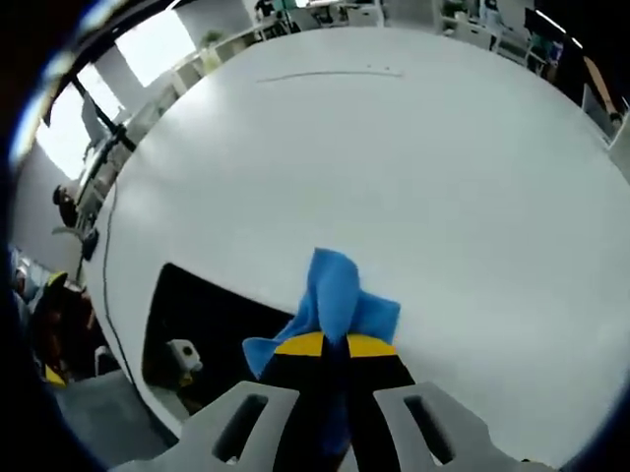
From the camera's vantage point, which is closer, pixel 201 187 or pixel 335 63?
pixel 201 187

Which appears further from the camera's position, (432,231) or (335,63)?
(335,63)

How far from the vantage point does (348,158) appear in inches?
7.29

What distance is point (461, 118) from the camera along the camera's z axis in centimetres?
18.8

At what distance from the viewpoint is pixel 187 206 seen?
0.678 ft

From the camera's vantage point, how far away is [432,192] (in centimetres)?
15.6

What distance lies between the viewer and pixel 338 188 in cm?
17.3

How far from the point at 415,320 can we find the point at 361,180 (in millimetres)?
120

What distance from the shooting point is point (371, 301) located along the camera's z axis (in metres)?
0.112

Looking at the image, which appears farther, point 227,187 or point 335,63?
point 335,63

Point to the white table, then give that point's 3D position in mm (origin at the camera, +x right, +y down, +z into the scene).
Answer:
(394, 157), at (64, -78, 177)

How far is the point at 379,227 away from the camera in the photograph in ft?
0.501

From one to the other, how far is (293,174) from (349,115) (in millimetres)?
107

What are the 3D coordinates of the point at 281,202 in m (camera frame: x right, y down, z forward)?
(-0.039, -0.034, 0.179)

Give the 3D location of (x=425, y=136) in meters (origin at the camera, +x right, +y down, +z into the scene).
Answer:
(0.106, -0.111, 0.182)

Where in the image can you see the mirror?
[202, 329]

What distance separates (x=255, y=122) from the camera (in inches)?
9.75

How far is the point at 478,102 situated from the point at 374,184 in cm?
25.6

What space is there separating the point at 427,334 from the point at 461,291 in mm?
39
